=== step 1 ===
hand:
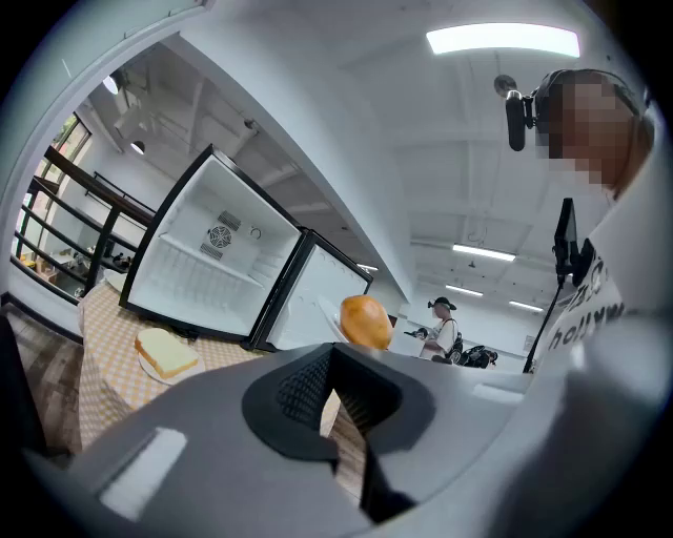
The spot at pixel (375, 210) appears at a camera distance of 2.42 m.
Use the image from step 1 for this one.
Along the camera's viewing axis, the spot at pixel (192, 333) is 0.34 m out.
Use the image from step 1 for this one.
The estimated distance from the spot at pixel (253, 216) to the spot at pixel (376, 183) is 2.30 m.
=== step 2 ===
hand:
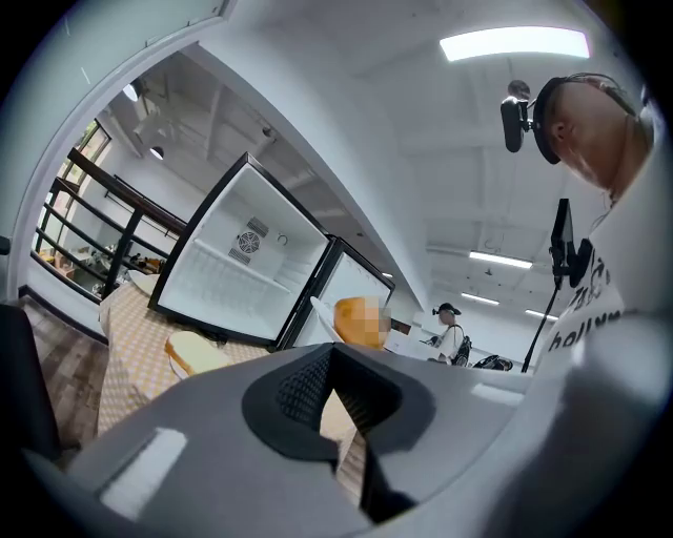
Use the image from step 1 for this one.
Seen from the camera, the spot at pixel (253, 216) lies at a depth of 0.54 m.
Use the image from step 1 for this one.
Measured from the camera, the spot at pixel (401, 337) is 1.63 m away.
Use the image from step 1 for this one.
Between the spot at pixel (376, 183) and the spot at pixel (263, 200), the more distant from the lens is the spot at pixel (376, 183).
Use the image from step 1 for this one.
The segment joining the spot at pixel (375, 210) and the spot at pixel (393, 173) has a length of 0.94 m.
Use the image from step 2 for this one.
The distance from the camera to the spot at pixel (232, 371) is 0.06 m.
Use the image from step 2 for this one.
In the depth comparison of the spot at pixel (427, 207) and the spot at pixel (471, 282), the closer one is the spot at pixel (427, 207).
